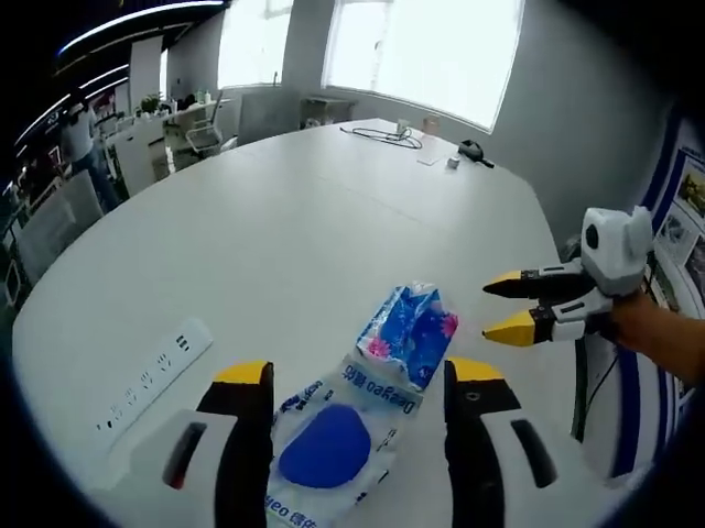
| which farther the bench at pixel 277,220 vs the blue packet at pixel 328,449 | The bench |
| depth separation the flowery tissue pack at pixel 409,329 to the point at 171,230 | 9.1 cm |
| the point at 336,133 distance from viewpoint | 96.7 cm |
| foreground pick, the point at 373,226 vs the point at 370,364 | The point at 370,364 |
